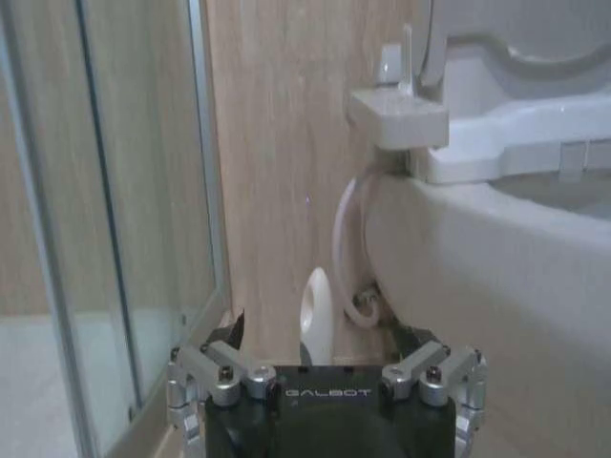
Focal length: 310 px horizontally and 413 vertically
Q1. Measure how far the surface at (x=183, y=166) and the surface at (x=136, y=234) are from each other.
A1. 193 millimetres

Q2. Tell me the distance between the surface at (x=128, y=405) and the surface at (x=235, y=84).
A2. 528 millimetres

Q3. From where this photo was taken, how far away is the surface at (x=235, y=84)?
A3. 709 millimetres

